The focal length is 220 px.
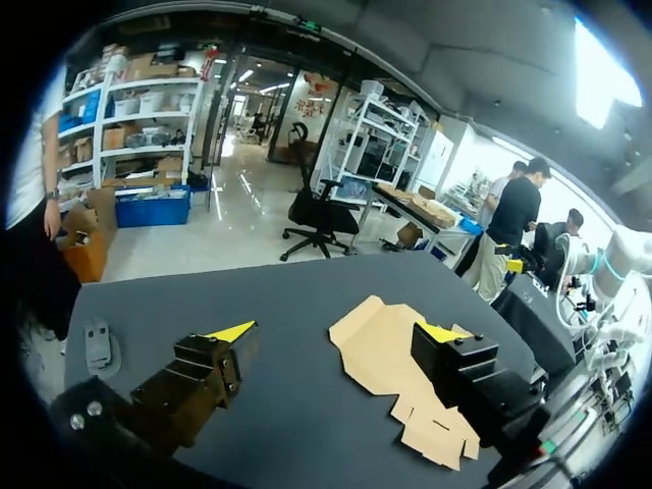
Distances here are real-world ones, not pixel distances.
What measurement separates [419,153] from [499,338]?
3667mm

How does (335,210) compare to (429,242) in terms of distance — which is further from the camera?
(335,210)

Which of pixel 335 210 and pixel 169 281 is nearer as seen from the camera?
pixel 169 281

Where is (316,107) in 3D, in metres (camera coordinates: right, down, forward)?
(-0.262, -2.017, 2.510)

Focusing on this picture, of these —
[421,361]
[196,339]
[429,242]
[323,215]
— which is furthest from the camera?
[323,215]

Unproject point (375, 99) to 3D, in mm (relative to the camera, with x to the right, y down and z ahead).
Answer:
(544, -2057, 2333)

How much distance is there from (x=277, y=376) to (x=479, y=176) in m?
5.020

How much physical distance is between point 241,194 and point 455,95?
4299mm

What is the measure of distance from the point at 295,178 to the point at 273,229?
209.4cm

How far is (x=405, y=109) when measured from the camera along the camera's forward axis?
2656 millimetres

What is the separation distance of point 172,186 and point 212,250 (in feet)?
2.996

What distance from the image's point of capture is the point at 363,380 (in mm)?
312

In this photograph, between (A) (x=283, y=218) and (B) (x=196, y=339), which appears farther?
(A) (x=283, y=218)

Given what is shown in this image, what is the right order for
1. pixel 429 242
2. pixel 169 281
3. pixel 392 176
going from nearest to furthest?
pixel 169 281, pixel 429 242, pixel 392 176

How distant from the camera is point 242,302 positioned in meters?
0.374

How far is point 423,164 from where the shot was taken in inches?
134.28

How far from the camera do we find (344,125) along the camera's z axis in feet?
8.919

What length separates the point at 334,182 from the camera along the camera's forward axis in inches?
76.17

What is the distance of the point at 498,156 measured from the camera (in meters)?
3.243

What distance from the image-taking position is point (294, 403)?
0.246m

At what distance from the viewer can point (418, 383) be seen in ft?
1.074

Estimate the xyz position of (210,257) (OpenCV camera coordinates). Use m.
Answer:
(-0.965, 0.044, 1.465)

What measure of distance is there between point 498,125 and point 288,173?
4445 mm
